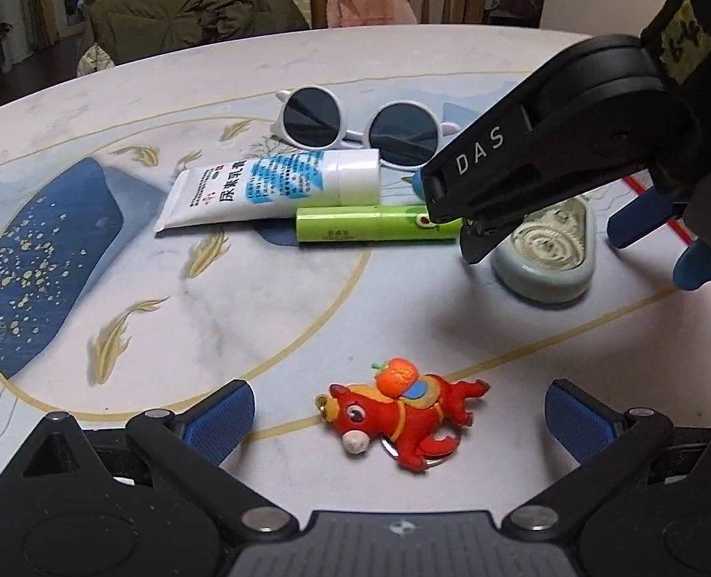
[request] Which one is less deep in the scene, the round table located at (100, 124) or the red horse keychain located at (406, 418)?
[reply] the red horse keychain
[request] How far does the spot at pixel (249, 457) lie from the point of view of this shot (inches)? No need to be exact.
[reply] 6 in
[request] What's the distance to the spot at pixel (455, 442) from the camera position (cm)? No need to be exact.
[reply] 15 cm
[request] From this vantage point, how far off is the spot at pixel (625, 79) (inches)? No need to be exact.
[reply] 3 in
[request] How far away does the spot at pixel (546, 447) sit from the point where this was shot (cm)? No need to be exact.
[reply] 15 cm
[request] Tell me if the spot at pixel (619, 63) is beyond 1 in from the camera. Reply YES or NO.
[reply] YES
